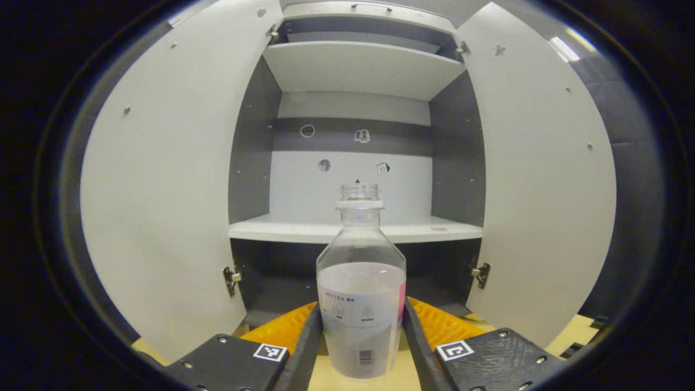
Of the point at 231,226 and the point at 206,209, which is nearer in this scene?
the point at 206,209

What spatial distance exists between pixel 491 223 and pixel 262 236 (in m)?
0.408

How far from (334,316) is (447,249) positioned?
45.0 cm

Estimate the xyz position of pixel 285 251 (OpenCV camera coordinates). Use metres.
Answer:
(-0.183, 0.184, 0.547)

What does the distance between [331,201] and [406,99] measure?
47.6 cm

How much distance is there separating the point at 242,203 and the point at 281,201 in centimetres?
19.8

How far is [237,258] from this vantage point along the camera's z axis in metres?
0.321

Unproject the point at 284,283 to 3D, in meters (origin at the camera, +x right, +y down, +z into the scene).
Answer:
(-0.171, 0.262, 0.470)

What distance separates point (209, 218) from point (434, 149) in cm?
63.1

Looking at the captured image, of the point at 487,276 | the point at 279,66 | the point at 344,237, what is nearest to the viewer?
the point at 344,237

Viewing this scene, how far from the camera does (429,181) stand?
61.2 cm

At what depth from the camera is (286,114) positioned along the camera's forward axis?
587mm

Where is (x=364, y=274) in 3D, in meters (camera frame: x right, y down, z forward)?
(0.009, 0.051, 0.106)

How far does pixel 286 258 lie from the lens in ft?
1.792

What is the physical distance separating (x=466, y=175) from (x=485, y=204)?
0.107 meters

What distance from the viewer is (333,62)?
1.397ft

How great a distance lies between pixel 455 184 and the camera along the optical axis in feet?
1.538

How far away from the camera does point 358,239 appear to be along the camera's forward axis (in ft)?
0.395

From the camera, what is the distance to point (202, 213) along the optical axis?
23.3cm

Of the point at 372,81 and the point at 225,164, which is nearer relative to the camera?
the point at 225,164

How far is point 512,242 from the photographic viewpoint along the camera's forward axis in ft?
0.804

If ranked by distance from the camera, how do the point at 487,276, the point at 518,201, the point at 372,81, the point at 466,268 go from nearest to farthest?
the point at 518,201 → the point at 487,276 → the point at 466,268 → the point at 372,81

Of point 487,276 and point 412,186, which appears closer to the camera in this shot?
point 487,276
